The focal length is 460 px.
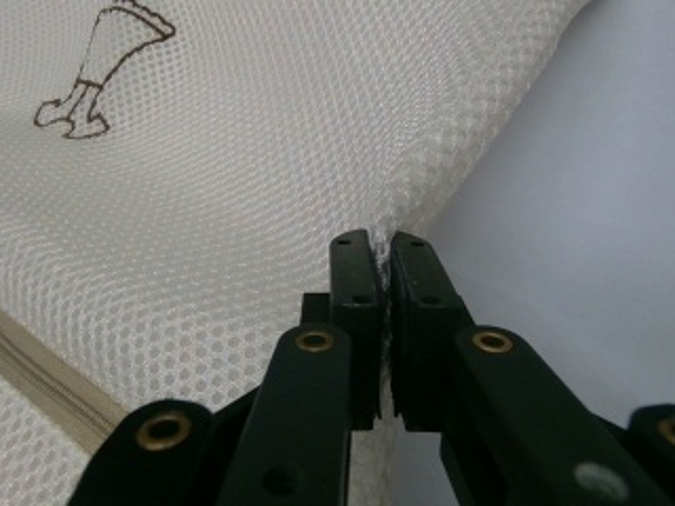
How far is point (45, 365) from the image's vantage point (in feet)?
0.355

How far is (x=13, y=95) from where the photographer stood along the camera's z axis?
21.6 centimetres

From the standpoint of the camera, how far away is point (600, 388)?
12.4 centimetres

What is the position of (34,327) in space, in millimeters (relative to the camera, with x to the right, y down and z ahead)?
(-80, 20, 120)

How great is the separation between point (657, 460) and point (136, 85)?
0.209 meters

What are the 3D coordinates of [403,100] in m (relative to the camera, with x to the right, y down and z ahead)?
(0.021, -0.048, 0.143)

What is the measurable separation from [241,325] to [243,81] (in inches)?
4.34

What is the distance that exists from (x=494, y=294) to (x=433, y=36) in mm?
92

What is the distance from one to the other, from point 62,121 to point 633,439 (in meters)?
0.231

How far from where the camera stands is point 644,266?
0.438 ft

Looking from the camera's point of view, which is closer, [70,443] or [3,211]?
[70,443]

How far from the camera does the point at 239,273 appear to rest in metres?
0.131

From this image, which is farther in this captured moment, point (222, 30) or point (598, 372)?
point (222, 30)

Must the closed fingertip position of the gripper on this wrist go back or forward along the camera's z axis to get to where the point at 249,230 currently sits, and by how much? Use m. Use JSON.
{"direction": "forward", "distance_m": 0.035}

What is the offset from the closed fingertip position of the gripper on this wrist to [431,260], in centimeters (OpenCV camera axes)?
(1.0, -0.5, -2.2)

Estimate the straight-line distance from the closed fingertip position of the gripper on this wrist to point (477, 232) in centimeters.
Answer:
5.5

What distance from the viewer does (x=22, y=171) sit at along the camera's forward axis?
0.185 meters

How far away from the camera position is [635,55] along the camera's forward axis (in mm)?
167

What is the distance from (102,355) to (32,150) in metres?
0.133

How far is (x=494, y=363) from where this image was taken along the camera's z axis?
0.209 feet

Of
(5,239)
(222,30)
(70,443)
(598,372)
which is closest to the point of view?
(70,443)

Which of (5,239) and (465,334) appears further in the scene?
(5,239)

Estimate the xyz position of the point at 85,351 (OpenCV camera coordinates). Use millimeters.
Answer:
(-60, 23, 109)

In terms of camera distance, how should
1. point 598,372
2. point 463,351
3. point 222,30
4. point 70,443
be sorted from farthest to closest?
point 222,30 > point 598,372 > point 70,443 > point 463,351

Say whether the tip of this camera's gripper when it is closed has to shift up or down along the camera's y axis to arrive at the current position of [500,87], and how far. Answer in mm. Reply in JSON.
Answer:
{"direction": "up", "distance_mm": 48}

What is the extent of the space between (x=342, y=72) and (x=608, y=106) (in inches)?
3.71

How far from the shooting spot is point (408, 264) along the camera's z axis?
8.9 centimetres
